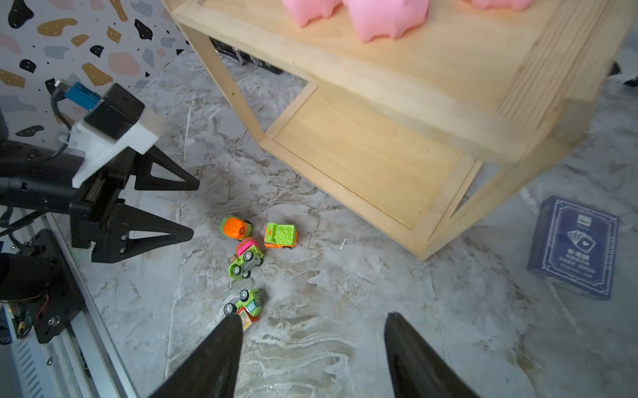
- the pink pig seen at column 379, row 17 forward distance from tips along the tool axis: 9.5 centimeters
- the wooden rack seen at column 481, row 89 left-right offset relative to the gripper: 8.3 centimeters to the right
- left-right and up-down from the gripper axis to the pink pig seen at column 379, row 17: 3.6 centimeters to the right; 11.7 centimeters up
- the wooden rack z-depth: 11.1 centimeters
